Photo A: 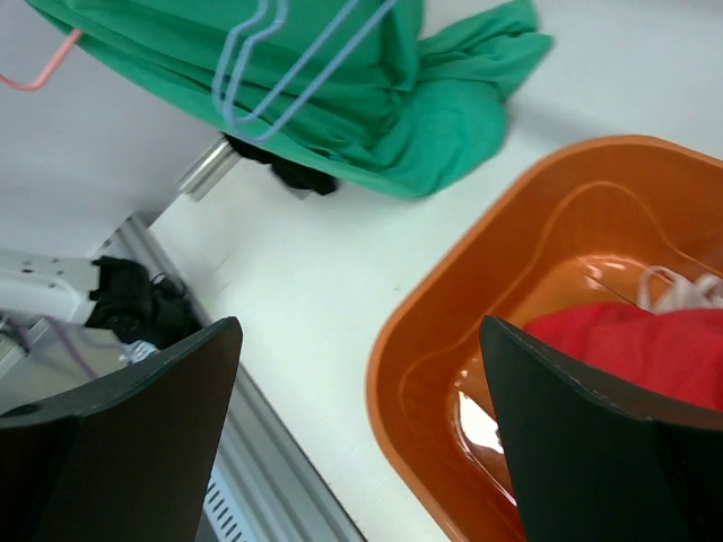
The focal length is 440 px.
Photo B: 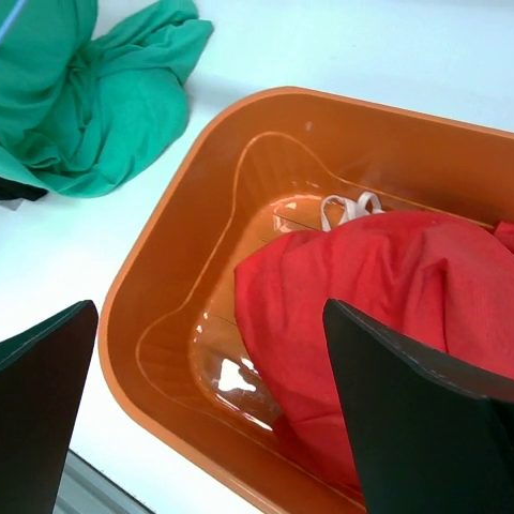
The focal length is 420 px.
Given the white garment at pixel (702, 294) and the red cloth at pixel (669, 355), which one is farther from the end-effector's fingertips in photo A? the white garment
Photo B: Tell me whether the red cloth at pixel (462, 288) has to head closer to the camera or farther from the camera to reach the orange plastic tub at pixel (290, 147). farther
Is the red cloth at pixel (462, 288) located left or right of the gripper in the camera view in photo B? right
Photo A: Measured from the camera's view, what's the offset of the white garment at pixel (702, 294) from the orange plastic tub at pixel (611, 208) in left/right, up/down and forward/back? 0.067 m to the right, 0.069 m down and 0.008 m back
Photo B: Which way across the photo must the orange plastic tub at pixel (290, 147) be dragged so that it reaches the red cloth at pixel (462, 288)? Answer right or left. right
